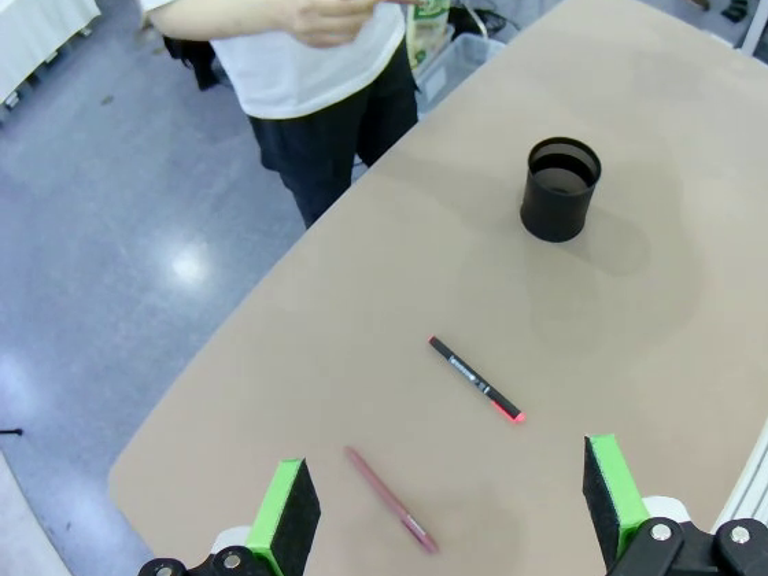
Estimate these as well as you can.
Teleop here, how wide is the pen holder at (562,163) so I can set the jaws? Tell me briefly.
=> The width of the pen holder at (562,163) is 2.8 inches.
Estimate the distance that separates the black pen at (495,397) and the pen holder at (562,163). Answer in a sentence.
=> As the crow flies, the black pen at (495,397) to the pen holder at (562,163) is 11.0 inches.
